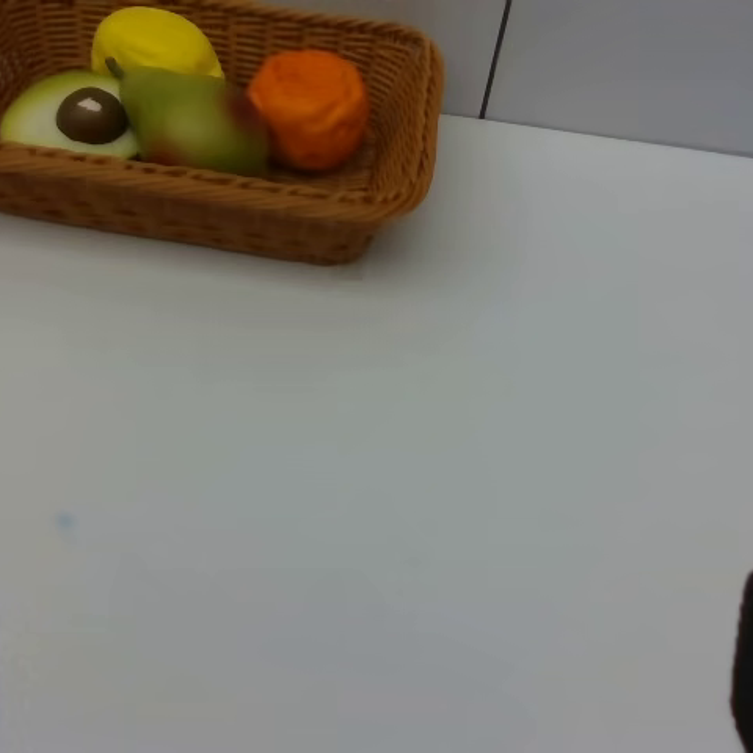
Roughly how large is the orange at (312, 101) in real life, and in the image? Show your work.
Actual size: about 7.2 cm
Edge pixels: (291, 51), (338, 164)
Apparent size = sqrt((338 - 291)^2 + (164 - 51)^2) = 122 px
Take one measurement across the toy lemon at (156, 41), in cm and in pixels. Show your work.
Actual size: about 6.8 cm
Edge pixels: (95, 40), (209, 43)
Apparent size = sqrt((209 - 95)^2 + (43 - 40)^2) = 114 px
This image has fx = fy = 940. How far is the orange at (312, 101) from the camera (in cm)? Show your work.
Depth = focal length * actual size / apparent size = 940 * 7.2 / 122 = 55.5 cm
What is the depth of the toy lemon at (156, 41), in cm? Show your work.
Depth = focal length * actual size / apparent size = 940 * 6.8 / 114 = 56.1 cm
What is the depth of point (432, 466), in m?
0.468
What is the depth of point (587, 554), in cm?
44.1
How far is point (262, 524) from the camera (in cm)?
43.8
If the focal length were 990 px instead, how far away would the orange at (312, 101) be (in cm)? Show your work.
Depth = focal length * actual size / apparent size = 990 * 7.2 / 122 = 58.4 cm
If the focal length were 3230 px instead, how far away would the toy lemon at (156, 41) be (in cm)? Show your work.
Depth = focal length * actual size / apparent size = 3230 * 6.8 / 114 = 192.7 cm
